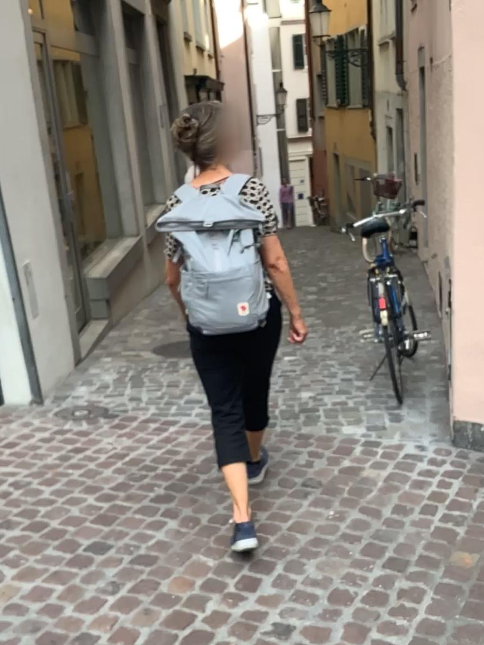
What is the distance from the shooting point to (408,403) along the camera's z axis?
455cm

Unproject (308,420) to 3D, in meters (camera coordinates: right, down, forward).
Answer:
(0.33, 0.49, 4.41)

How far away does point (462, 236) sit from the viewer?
149 inches

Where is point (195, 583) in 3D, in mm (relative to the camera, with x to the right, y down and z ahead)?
(-159, 885, 3015)

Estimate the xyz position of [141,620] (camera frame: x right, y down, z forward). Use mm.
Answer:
(-320, 945, 2817)

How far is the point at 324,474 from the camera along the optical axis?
379 centimetres

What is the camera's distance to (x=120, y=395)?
4920 mm

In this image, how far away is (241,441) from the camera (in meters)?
3.24

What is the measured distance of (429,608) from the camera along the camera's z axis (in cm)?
280

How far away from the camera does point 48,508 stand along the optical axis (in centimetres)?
361

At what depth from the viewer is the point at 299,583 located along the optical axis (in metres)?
2.98

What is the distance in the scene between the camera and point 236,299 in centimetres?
303
